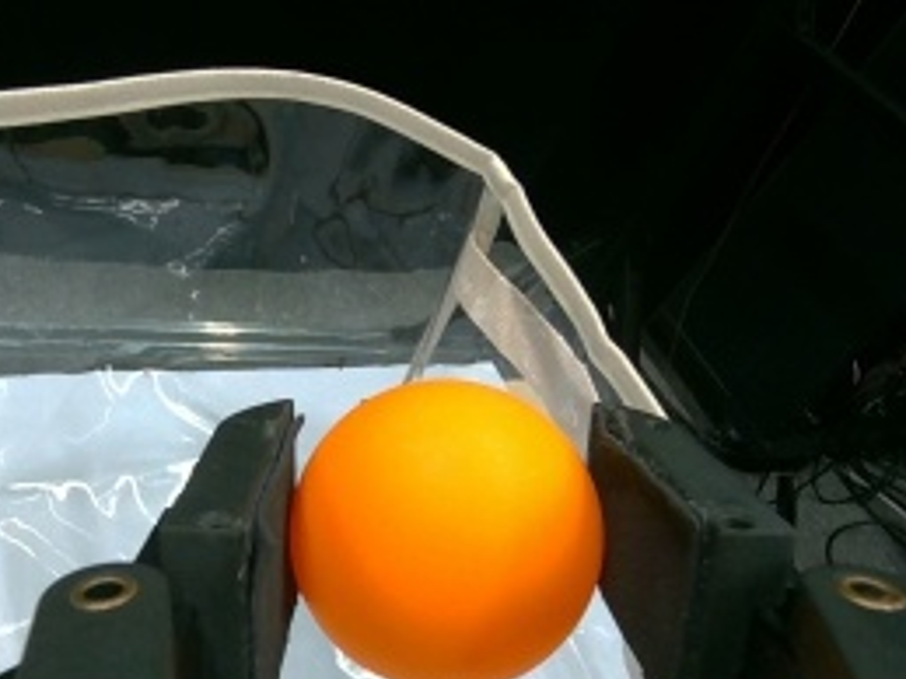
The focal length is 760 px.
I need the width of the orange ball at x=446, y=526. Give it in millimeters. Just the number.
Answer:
36
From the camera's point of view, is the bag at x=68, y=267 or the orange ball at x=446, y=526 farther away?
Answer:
bag
